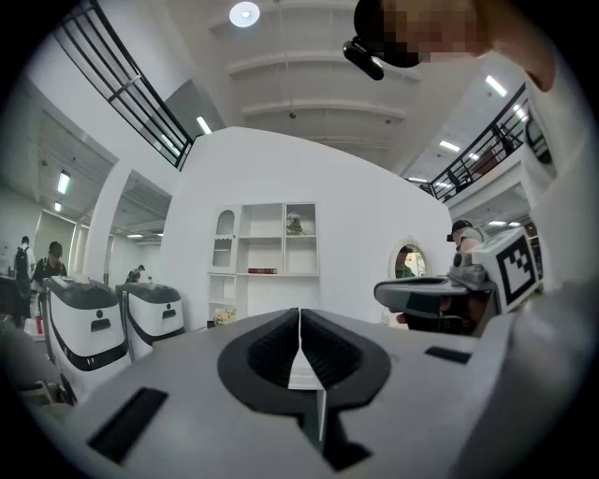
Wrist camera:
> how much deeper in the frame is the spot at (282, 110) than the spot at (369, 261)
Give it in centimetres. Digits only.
216
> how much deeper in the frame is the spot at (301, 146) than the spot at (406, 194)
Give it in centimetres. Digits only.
31
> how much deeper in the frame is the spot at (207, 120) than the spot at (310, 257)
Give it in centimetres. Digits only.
136
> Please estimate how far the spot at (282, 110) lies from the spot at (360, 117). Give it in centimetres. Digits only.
240
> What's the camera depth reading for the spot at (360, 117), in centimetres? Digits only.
325
